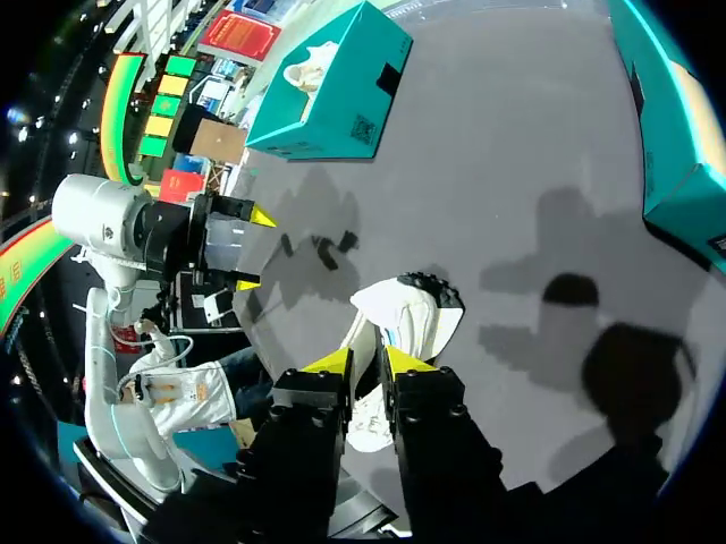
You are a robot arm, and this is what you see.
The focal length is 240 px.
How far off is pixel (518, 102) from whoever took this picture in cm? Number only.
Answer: 20.8
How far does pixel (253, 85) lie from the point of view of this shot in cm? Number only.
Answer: 405.3
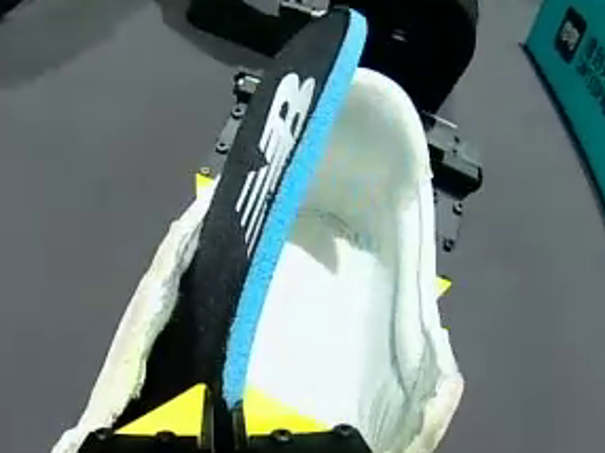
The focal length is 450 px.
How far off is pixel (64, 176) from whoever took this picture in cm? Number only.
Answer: 24.3
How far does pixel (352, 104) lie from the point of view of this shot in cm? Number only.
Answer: 15.1
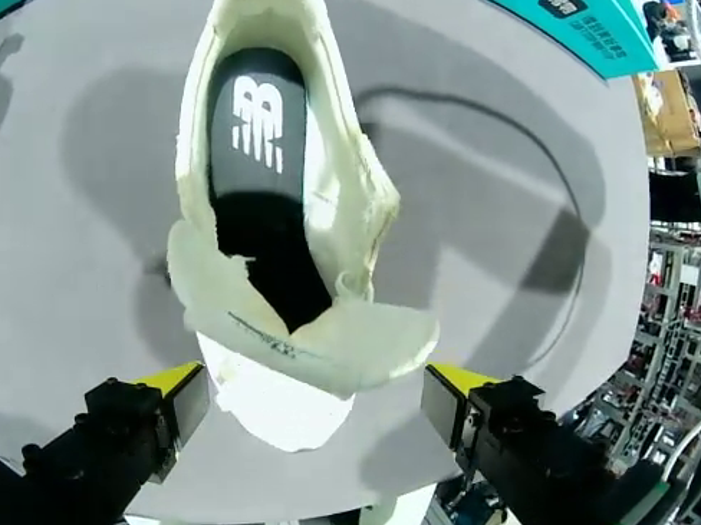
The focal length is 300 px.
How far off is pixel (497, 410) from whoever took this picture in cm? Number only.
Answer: 6.7
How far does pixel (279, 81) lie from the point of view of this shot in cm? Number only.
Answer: 15.2
